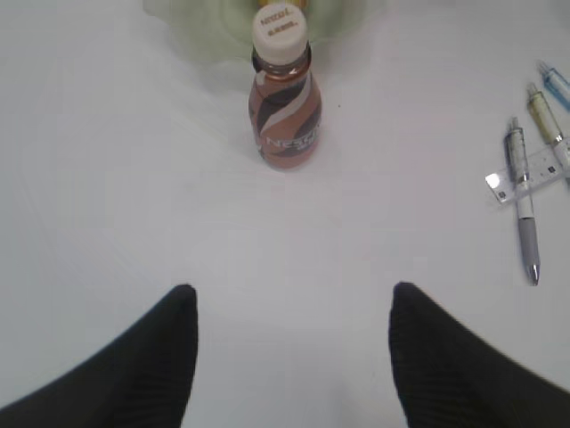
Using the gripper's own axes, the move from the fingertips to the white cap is 0.3 inches to the left, 3.0 inches up and 6.7 inches forward.
